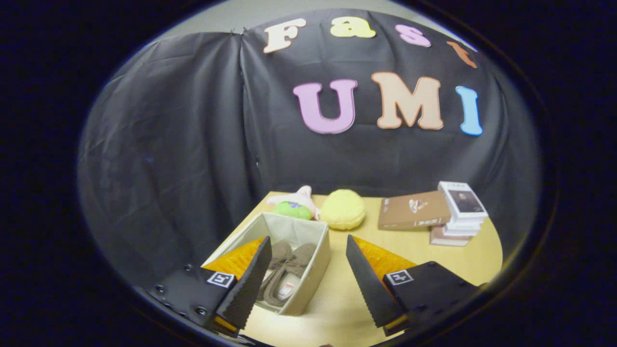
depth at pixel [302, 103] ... 72.3 centimetres
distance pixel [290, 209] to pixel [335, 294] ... 35.3 centimetres
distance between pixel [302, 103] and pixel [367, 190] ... 63.6 centimetres
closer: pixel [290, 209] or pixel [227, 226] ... pixel [290, 209]
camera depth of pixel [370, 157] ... 75.2 centimetres
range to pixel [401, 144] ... 66.7 centimetres
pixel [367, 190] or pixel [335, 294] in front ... pixel [335, 294]
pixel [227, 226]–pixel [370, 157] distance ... 93.2 centimetres
